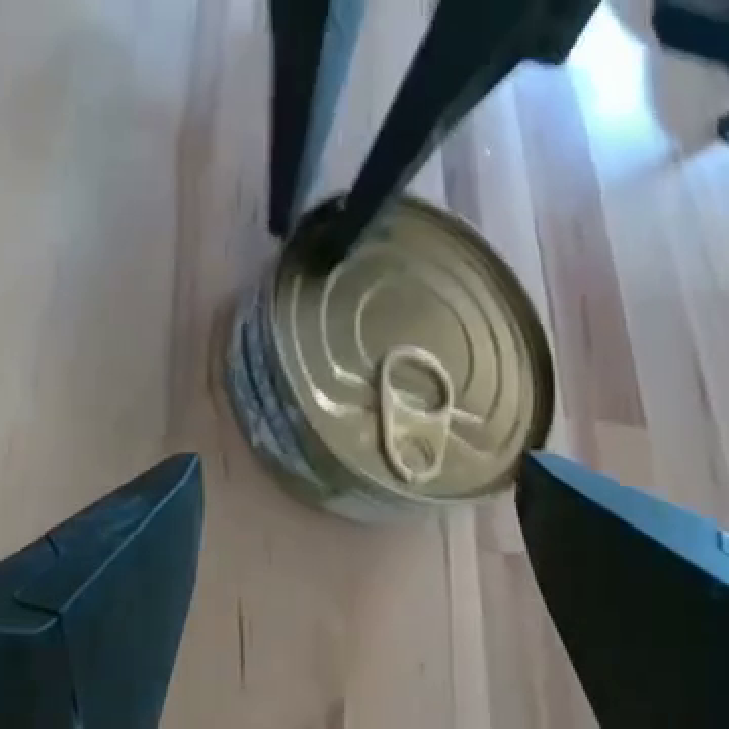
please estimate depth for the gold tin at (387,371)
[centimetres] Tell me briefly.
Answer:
Along the camera's viewing axis, the gold tin at (387,371) is 16 cm out.
